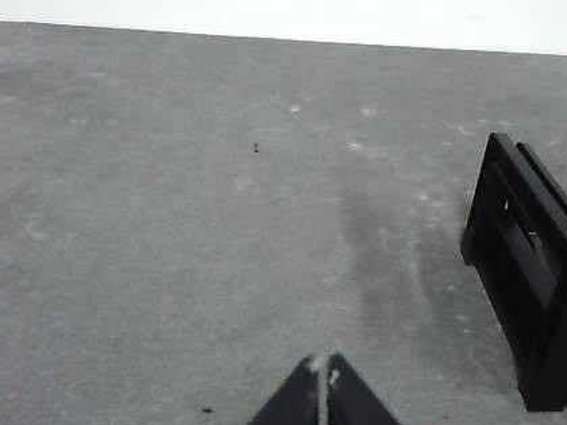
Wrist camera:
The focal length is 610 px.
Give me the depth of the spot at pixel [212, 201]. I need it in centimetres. 40.5
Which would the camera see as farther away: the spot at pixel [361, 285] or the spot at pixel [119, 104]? spot at pixel [119, 104]
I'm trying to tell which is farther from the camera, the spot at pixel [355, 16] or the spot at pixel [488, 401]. spot at pixel [355, 16]
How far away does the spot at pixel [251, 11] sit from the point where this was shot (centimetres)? 70.3
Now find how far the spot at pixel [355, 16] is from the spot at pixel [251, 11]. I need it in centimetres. 11.8
